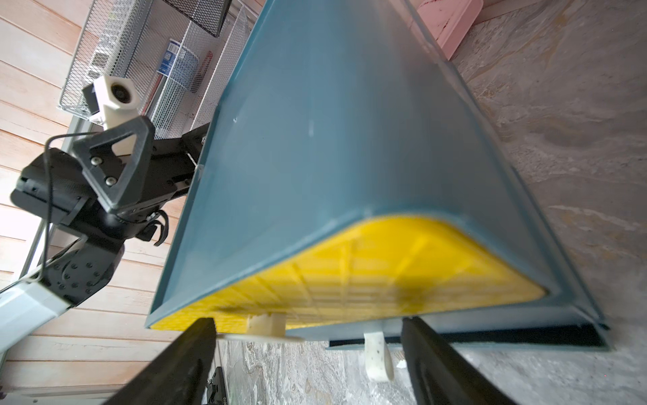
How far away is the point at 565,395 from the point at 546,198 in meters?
0.126

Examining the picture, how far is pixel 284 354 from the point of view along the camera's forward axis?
385mm

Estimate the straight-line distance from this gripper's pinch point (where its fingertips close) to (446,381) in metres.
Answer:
0.051

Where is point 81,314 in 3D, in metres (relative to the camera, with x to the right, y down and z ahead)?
(-0.571, 0.267, 0.563)

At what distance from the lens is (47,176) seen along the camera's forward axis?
23.8 cm

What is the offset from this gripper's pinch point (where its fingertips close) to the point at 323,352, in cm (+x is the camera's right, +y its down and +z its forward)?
(1.8, 15.0, 22.2)

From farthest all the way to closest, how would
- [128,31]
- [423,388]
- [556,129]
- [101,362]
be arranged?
1. [101,362]
2. [128,31]
3. [556,129]
4. [423,388]

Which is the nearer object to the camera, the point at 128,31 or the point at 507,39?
the point at 507,39

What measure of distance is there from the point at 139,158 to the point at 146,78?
39.9 cm

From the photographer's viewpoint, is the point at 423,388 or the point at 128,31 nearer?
the point at 423,388

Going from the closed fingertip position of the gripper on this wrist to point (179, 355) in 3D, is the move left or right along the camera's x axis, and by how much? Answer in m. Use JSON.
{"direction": "left", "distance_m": 0.037}

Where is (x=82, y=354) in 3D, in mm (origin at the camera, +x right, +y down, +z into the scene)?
(-582, 370, 576)

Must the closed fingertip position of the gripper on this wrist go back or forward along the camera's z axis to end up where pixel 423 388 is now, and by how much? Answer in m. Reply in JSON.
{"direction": "back", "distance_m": 0.033}

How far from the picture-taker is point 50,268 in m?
0.253

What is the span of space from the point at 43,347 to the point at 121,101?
26.79 inches

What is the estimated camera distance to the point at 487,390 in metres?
0.051

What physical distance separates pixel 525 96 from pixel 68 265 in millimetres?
513

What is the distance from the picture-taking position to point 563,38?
20.6cm

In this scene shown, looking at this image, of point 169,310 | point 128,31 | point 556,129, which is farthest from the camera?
point 128,31

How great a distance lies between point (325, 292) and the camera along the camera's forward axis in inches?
2.89

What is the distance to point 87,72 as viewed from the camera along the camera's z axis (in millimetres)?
376

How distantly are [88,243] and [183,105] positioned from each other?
36.3 cm

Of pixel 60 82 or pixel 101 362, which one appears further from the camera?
pixel 101 362

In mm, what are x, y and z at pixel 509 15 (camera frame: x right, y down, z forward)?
(224, -193, 254)

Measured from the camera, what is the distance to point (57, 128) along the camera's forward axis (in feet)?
1.544

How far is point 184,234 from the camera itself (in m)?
0.147

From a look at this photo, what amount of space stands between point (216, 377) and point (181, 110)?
0.568m
